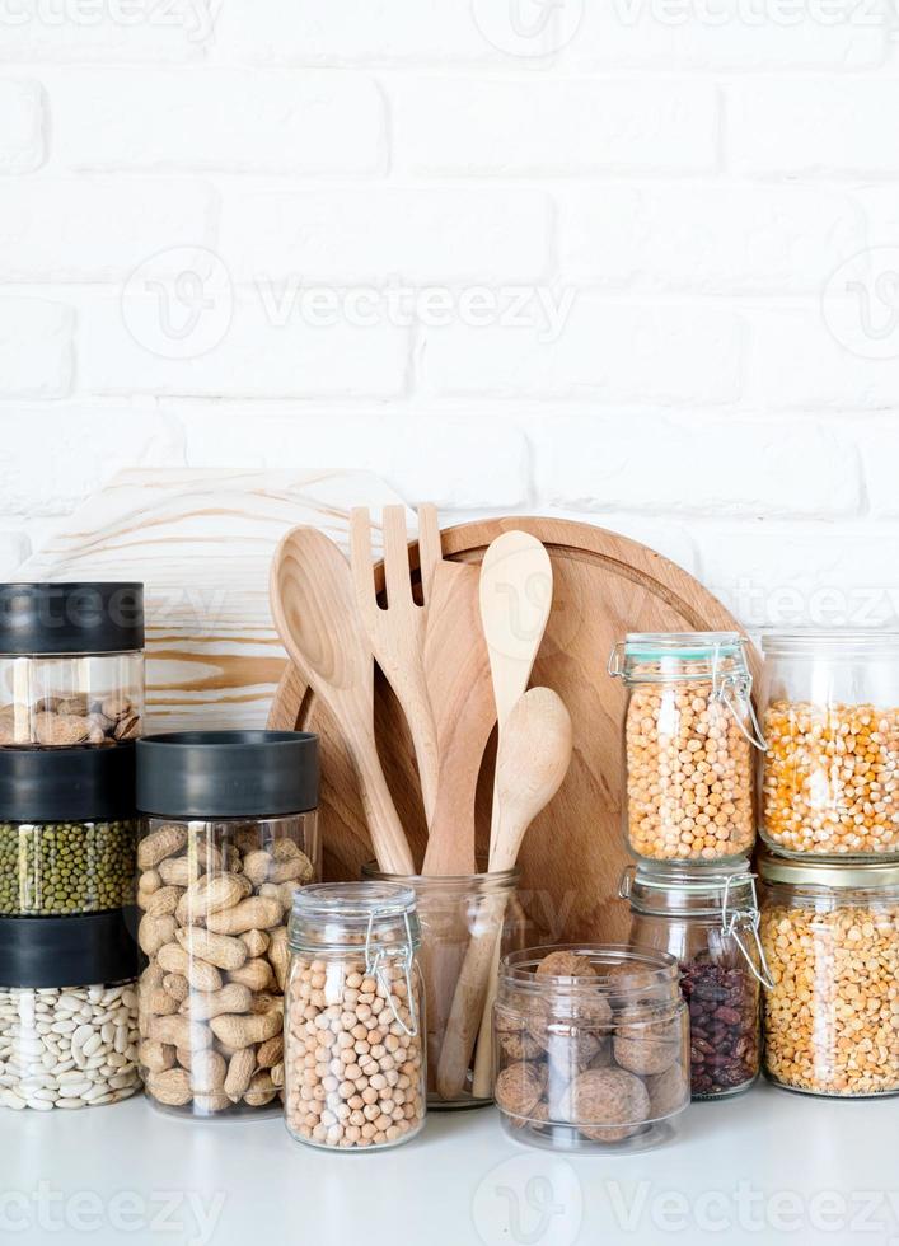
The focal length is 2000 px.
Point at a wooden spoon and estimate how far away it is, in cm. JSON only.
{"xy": [518, 810], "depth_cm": 100.5}
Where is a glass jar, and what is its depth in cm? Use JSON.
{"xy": [221, 910], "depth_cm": 94.9}
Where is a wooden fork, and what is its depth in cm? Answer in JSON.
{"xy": [398, 633], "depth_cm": 104.8}
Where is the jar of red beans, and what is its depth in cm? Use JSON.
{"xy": [707, 965], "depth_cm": 97.5}
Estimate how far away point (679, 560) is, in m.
1.100
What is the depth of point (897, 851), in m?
0.976
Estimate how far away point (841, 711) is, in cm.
98.1
